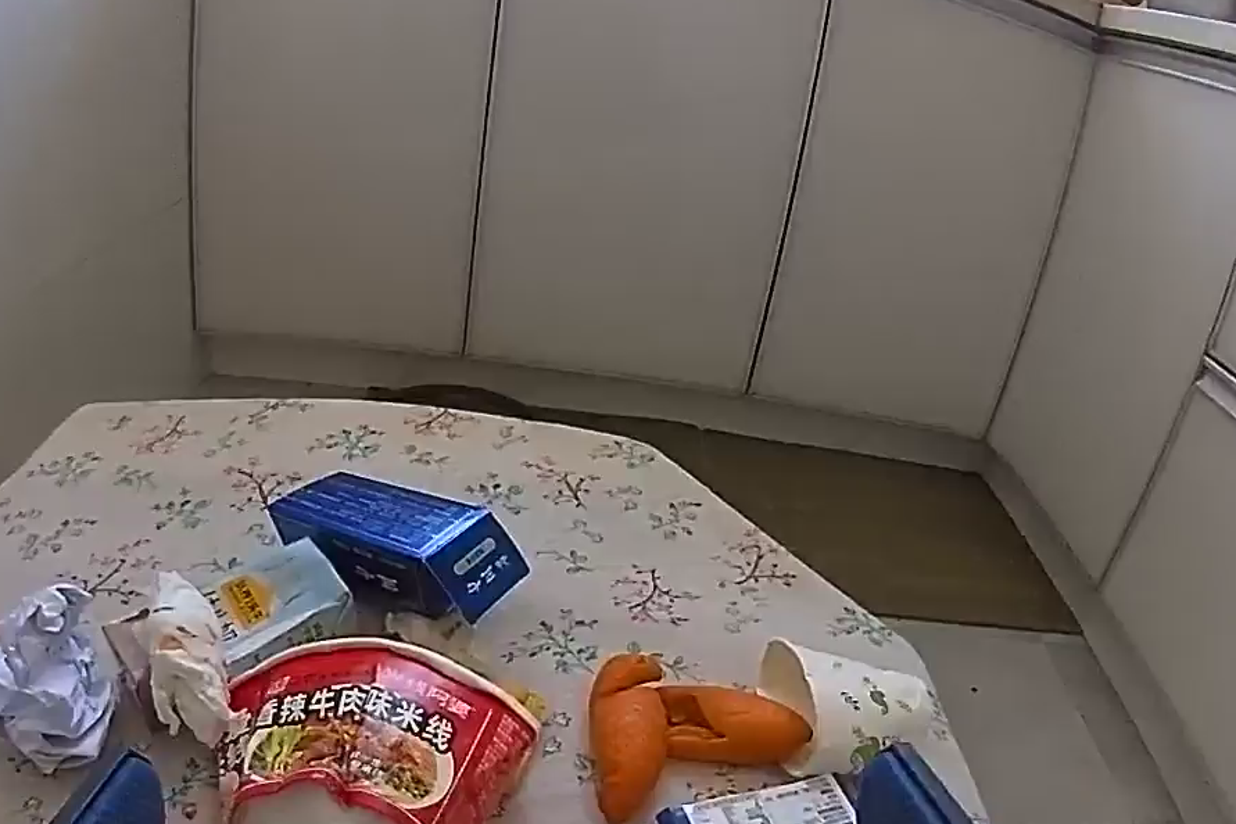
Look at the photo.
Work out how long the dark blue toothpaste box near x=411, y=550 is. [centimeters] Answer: approximately 14.0 cm
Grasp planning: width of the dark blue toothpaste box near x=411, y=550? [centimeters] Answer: approximately 6.2 cm
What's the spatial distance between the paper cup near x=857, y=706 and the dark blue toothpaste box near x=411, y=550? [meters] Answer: approximately 0.229 m
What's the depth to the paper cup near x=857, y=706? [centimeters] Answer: approximately 38.4 cm
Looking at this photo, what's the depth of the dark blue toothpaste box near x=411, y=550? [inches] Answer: approximately 16.1 in
